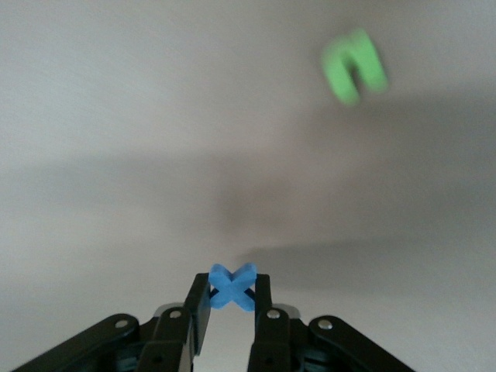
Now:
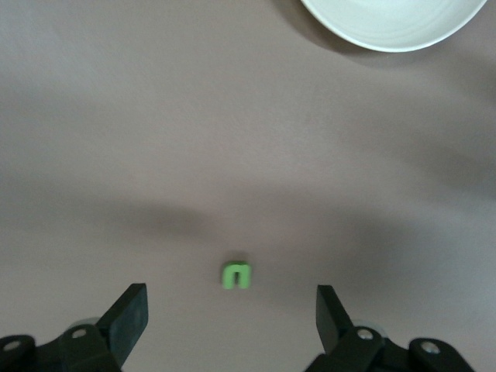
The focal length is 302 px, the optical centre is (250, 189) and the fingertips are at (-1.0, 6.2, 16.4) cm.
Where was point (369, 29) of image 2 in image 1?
out of view
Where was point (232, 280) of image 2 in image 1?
[347, 72]
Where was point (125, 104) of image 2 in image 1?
out of view
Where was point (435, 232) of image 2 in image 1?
out of view
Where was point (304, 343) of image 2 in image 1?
out of view
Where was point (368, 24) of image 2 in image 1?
out of view
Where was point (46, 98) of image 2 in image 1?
out of view
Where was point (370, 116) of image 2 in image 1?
out of view
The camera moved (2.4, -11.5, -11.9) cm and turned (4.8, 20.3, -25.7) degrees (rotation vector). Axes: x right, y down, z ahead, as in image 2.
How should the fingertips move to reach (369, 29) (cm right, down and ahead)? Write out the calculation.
Same point in image 1: out of view, so can't triangulate
Depth ≈ 24.2 cm
Right of the camera ≈ 9.7 cm
Down from the camera ≈ -13.0 cm
From the fingertips = (right, down, depth) − fingertips = (9.7, -13.0, 24.2) − (-1.0, 6.2, 16.4) = (10.7, -19.2, 7.8) cm
Would closing now pinch that exact spot? no
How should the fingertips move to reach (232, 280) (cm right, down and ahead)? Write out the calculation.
Same point in image 1: (347, 72)
Lens distortion: small
Corrected for the turn = (347, 72) rotated by (-4.8, -20.3, 25.7) degrees = (271, 132)
Disparity in y = 132 − 280 = -148 px
Pixels from centre = 132 − 189 = -57 px
Depth = (focal length × move down − pixels from centre × move ahead) ÷ disparity = (302 × (-11.5) − (-57) × (-11.9)) ÷ (-148) = (-3473 − 678.3) ÷ (-148) = -4151.3 ÷ (-148) = 28.0 cm
Right of the camera = (x − centre x) × depth ÷ focal length = (232 − 250) × 28.0 ÷ 302 = -1.7 cm
Down from the camera = (y − centre y) × depth ÷ focal length = (280 − 189) × 28.0 ÷ 302 = 8.4 cm
From the fingertips = (right, down, depth) − fingertips = (-1.7, 8.4, 28.0) − (-1.0, 6.2, 16.4) = (-0.7, 2.2, 11.6) cm
Would closing now pinch that exact spot? no
